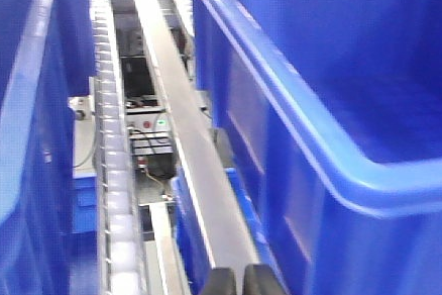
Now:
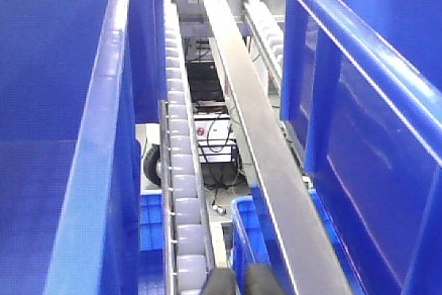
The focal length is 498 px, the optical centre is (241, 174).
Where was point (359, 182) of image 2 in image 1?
[244, 126]
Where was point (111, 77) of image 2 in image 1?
[37, 40]
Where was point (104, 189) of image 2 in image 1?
[30, 105]
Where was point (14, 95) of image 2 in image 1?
out of view
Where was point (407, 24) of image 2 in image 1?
[294, 8]
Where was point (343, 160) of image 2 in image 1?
[235, 112]
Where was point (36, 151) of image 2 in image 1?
out of view
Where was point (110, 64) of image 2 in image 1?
[37, 31]
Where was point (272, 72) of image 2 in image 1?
hidden
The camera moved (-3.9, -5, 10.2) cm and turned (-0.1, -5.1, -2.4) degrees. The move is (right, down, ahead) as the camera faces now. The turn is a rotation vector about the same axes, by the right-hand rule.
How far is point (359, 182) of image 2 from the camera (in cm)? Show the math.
Same point in image 1: (244, 126)
Lens distortion: small
Corrected for the turn = (244, 126) rotated by (0.1, 5.1, 2.4) degrees = (291, 126)
Disparity in x = 291 - 359 = -68 px
Pixels from centre = 291 - 241 = 50 px
Depth = (focal length * move right - pixels from centre * move ahead) / disparity = (498 * (-3.9) - 50 * 10.2) / (-68) = (-1942.2 - 510) / (-68) = -2452.2 / (-68) = 36.1 cm
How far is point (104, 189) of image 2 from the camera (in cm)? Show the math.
Same point in image 1: (30, 105)
Lens distortion: small
Corrected for the turn = (30, 105) rotated by (0.1, 5.1, 2.4) degrees = (83, 99)
Disparity in y = 99 - 189 = -90 px
Pixels from centre = 99 - 174 = -75 px
Depth = (focal length * move down - pixels from centre * move ahead) / disparity = (498 * (-5) - (-75) * 10.2) / (-90) = (-2490 - (-765)) / (-90) = -1725 / (-90) = 19.2 cm
